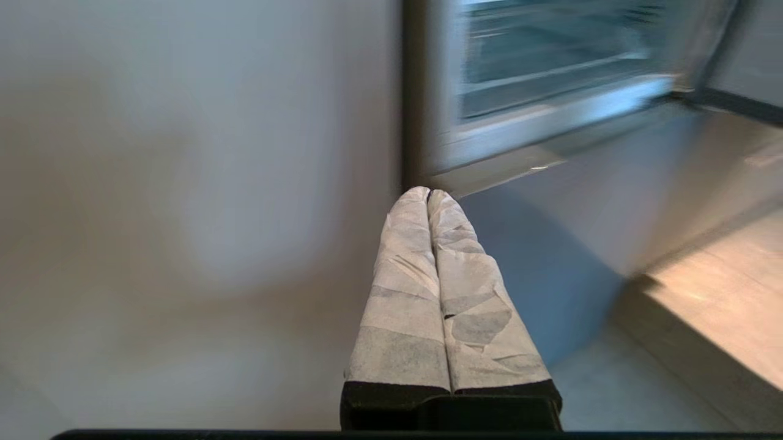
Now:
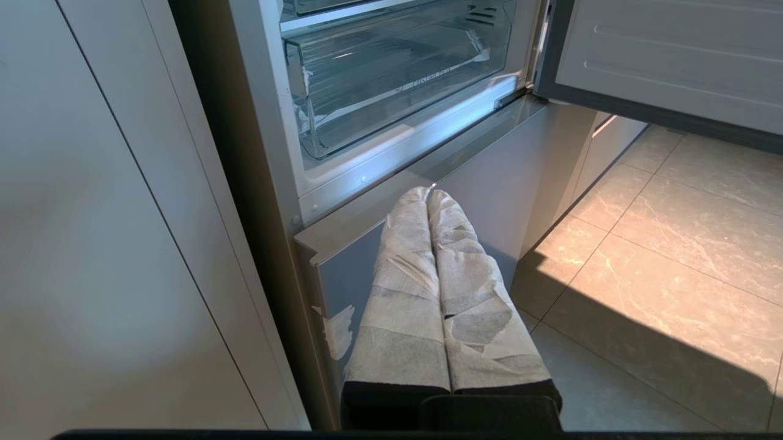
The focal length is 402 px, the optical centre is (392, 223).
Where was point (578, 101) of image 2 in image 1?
[736, 110]
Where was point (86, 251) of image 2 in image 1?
[296, 149]
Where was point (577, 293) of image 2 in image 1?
[693, 330]
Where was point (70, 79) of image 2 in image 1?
[322, 21]
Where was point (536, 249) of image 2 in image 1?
[652, 274]
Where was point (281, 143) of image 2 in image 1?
[441, 97]
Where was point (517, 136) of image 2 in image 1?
[657, 137]
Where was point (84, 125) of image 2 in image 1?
[320, 55]
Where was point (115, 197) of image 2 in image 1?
[323, 113]
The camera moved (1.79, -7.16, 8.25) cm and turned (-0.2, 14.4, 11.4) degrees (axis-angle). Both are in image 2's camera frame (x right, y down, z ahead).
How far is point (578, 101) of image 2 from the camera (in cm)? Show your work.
Same point in image 1: (736, 110)
Lens distortion: small
Corrected for the turn = (736, 110) rotated by (0.2, -14.4, -11.4) degrees = (567, 78)
Parallax in y = 78 - 101 = -23 px
Pixels from centre = 78 - 223 = -145 px
Depth = (focal length × move down - pixels from centre × move ahead) / parallax = (402 × (-7.16) - (-145) × 8.25) / (-23) = (-2878.32 - (-1196.25)) / (-23) = -1682.07 / (-23) = 73.1 cm
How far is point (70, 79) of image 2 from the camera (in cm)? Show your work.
Same point in image 1: (322, 21)
Lens distortion: small
Corrected for the turn = (322, 21) rotated by (0.2, -14.4, -11.4) degrees = (167, 30)
Parallax in x = 167 - 70 = 97 px
Pixels from centre = 167 - 392 = -225 px
Depth = (focal length × move right - pixels from centre × move ahead) / parallax = (402 × 1.79 - (-225) × 8.25) / 97 = (719.58 - (-1856.25)) / 97 = 2575.83 / 97 = 26.6 cm
